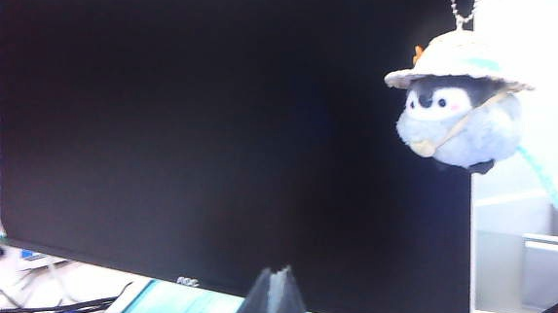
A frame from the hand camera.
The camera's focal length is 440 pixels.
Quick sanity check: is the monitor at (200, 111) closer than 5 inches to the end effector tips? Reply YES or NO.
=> NO
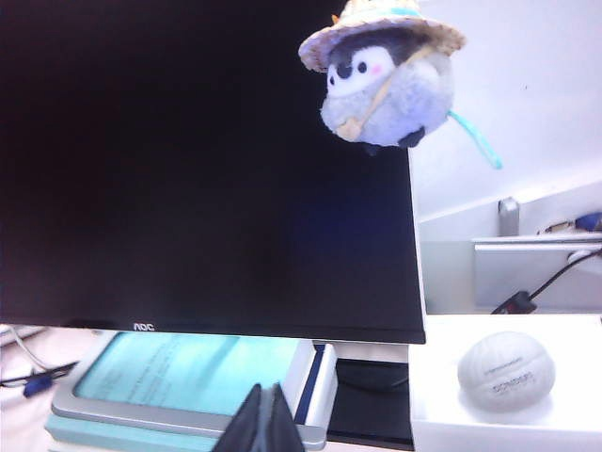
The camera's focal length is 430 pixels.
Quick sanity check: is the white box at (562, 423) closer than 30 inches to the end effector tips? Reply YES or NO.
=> YES
